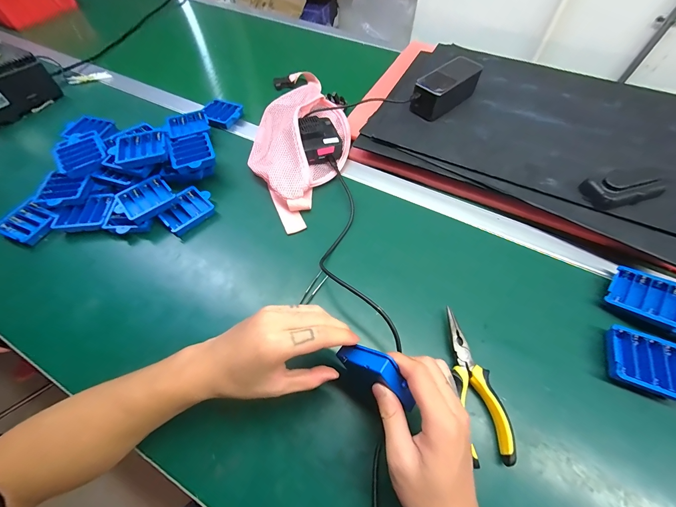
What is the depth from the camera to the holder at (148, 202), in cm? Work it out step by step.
Edge pixels: (114, 211), (168, 184)
Real span across the line of sight ≈ 9.0 cm
Span in pixels = √((168 - 114)² + (211 - 184)²) = 60 px
Focal length ≈ 290 px
Distance = focal length × real span / span in pixels = 290 × 9.0 / 60 = 43.5 cm
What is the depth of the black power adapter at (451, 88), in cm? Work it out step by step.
Edge pixels: (410, 110), (481, 65)
Real span across the line of sight ≈ 14.8 cm
Span in pixels = √((481 - 410)² + (110 - 65)²) = 84 px
Distance = focal length × real span / span in pixels = 290 × 14.8 / 84 = 51.1 cm
